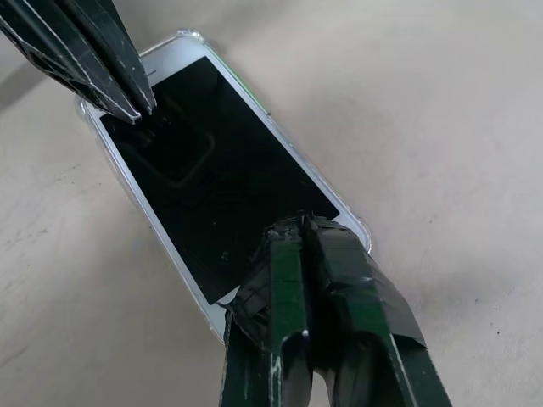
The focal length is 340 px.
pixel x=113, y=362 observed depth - 111 millimeters
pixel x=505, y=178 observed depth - 121 millimeters
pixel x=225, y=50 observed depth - 149 millimeters
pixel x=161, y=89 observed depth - 138 millimeters
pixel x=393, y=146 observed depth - 129 millimeters
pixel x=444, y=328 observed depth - 106 millimeters
